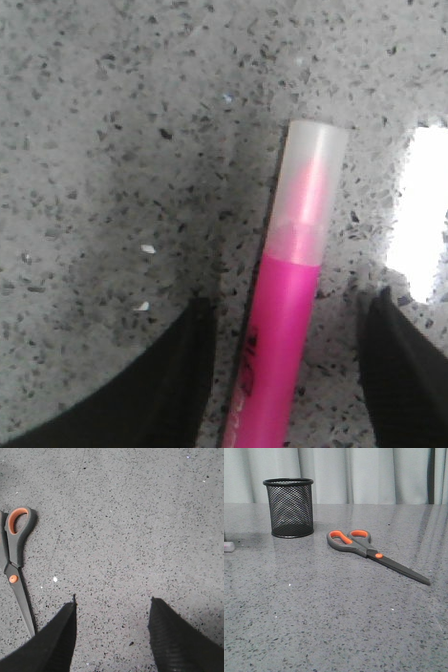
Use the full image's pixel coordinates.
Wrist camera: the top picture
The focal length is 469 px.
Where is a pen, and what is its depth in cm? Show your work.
Location: (289, 313)
Endpoints: (256, 282), (314, 294)
Apparent size = √((314 - 256)² + (294 - 282)²) = 59 px
Physical size ≈ 1.5 cm
Depth = focal length × physical size / apparent size = 469 × 1.5 / 59 = 11.9 cm
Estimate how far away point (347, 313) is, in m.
0.13
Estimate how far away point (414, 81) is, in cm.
12.8
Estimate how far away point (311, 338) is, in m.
0.13
